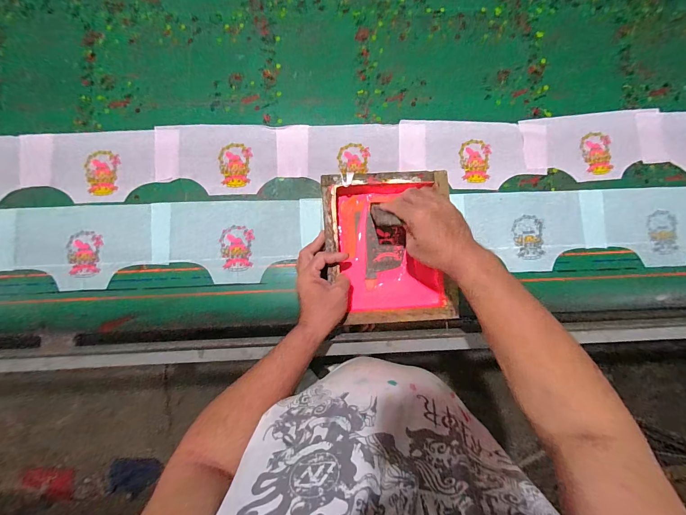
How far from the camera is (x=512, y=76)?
63.1 cm

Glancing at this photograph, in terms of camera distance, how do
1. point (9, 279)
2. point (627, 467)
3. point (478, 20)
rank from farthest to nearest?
point (478, 20)
point (9, 279)
point (627, 467)

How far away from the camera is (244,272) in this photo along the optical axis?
581 mm

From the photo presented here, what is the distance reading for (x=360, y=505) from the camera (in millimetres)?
253

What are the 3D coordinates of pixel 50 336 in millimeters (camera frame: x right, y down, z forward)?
(-530, 142, 571)

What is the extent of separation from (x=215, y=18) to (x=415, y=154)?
473 millimetres

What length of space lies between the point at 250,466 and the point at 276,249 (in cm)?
34.9

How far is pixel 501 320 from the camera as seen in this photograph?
0.39m

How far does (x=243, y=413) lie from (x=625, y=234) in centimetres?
74.3

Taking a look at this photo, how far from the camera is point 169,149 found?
0.58 metres

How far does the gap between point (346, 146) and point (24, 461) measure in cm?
163.7

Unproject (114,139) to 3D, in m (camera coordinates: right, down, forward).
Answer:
(-0.423, -0.218, 0.583)

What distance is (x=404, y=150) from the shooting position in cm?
60.6

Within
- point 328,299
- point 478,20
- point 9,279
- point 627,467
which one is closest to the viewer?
point 627,467

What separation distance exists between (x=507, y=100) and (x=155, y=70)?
0.68m

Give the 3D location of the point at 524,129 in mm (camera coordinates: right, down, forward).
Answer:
(353, -249, 614)

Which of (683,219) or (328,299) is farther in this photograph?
(683,219)

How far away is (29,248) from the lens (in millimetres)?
573

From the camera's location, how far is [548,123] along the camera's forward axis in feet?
2.01

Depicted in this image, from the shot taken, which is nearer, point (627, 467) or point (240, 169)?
point (627, 467)

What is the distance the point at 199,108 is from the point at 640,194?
865mm

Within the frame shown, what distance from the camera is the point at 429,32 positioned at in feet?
2.07

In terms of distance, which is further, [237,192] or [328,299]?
[237,192]
